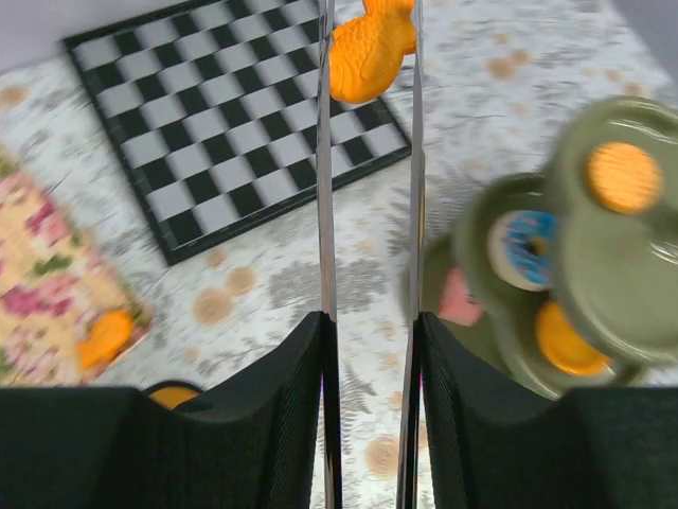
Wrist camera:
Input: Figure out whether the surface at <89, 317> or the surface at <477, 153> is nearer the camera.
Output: The surface at <89, 317> is closer.
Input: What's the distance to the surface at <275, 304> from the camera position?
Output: I'd say 50.2 centimetres.
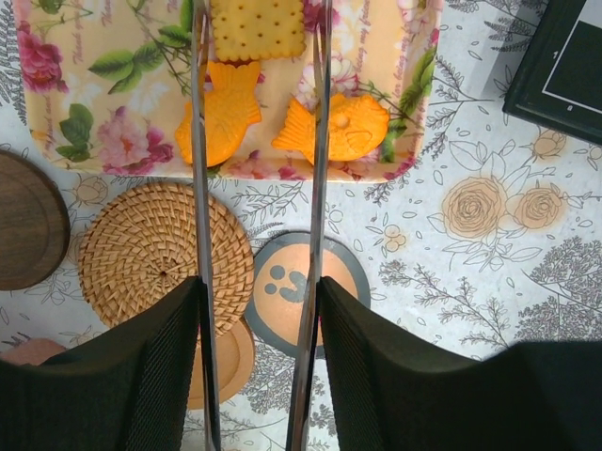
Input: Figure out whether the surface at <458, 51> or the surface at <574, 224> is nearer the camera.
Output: The surface at <458, 51> is closer.
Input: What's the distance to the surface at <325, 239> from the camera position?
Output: I'd say 25.2 centimetres.
